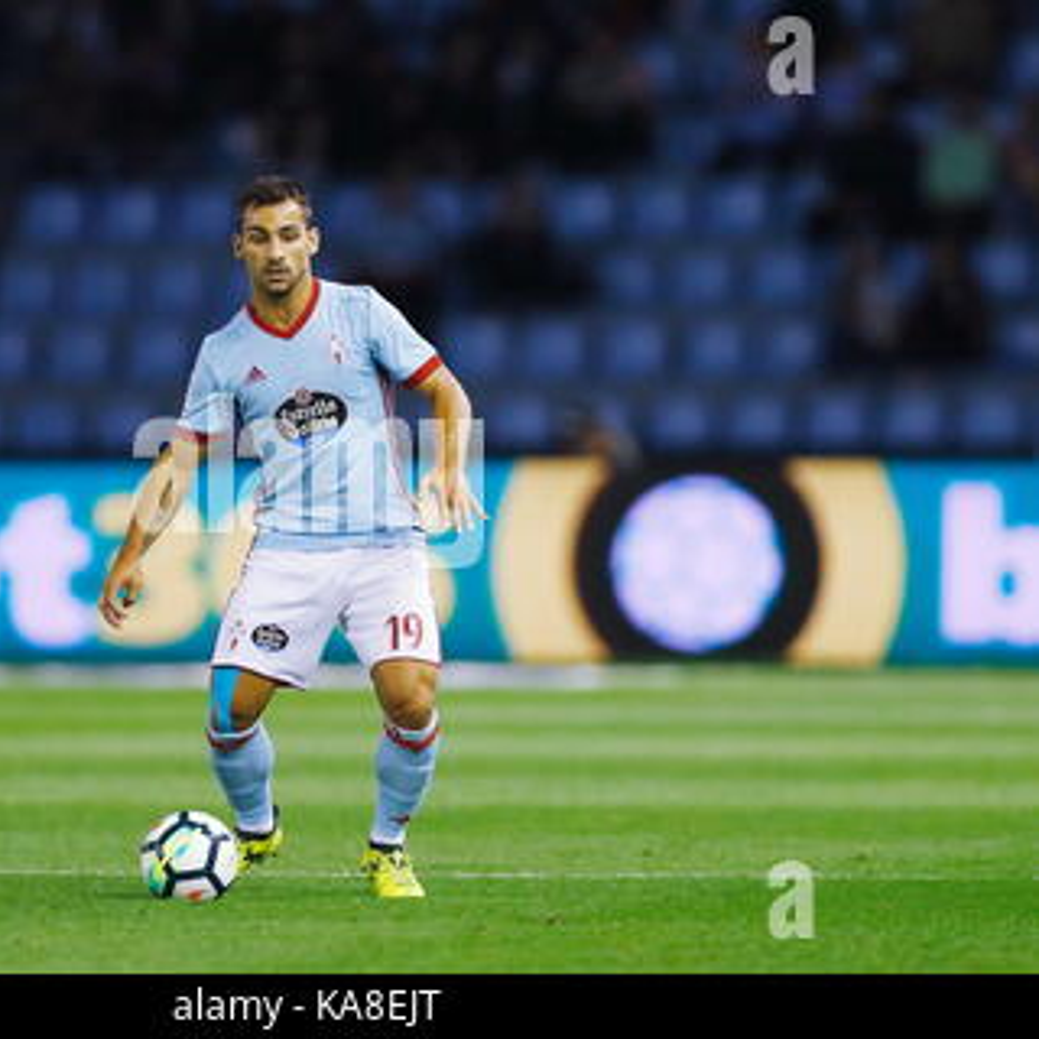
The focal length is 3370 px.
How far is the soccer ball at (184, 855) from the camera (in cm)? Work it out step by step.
Endpoints: (138, 856), (242, 856)
True size ≈ 30.8 cm
Apparent size = 242 - 138 = 104 px
Depth = focal length * true size / apparent size = 3370 * 30.8 / 104 = 998.0 cm
